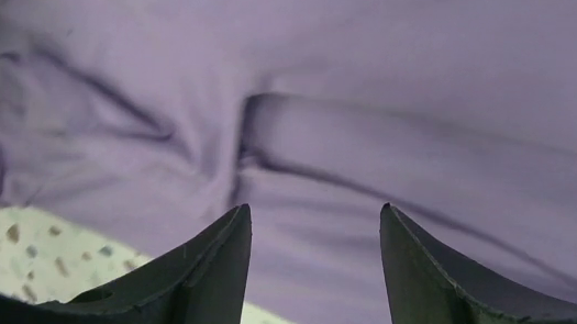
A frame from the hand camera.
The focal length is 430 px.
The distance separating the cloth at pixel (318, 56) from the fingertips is 0.089m.
